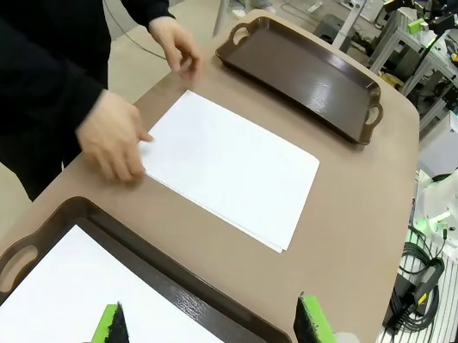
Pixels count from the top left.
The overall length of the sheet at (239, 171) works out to 29.9 cm.
